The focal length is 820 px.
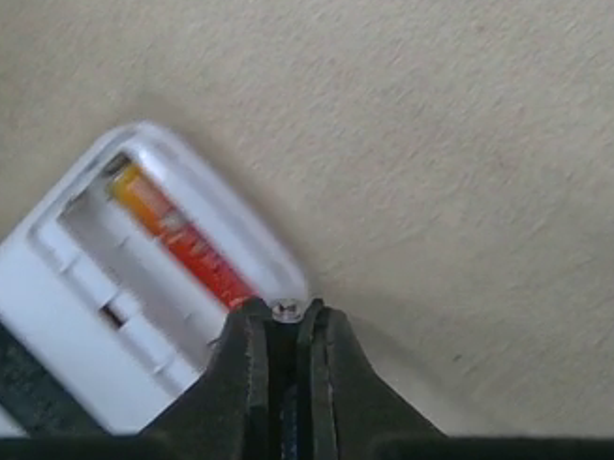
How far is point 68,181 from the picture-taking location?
17.3 centimetres

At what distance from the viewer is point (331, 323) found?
12.8 centimetres

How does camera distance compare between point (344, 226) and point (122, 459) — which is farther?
point (344, 226)

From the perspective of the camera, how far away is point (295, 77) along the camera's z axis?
0.16 metres

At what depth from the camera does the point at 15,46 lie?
0.17 meters

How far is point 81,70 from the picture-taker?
0.17 m

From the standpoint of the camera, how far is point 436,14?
0.486 ft

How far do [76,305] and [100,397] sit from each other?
0.065 feet

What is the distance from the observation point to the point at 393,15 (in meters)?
0.15

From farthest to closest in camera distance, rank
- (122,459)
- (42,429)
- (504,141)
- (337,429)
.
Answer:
1. (42,429)
2. (504,141)
3. (337,429)
4. (122,459)

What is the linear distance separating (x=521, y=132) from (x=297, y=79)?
0.04 metres

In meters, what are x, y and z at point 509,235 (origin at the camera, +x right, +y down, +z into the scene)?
(0.039, 0.001, 0.157)

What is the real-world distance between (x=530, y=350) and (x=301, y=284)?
4.7 cm

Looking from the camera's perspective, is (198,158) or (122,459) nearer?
(122,459)

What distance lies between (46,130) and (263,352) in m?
0.09

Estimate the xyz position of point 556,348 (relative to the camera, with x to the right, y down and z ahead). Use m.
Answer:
(0.049, 0.023, 0.161)

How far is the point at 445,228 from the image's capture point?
160 mm

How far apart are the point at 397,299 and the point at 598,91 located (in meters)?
0.06

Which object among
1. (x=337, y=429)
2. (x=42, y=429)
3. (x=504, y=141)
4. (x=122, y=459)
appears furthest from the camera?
(x=42, y=429)

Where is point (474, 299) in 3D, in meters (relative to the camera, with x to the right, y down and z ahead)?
(0.033, 0.014, 0.163)

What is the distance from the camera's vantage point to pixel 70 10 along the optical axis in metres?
0.17
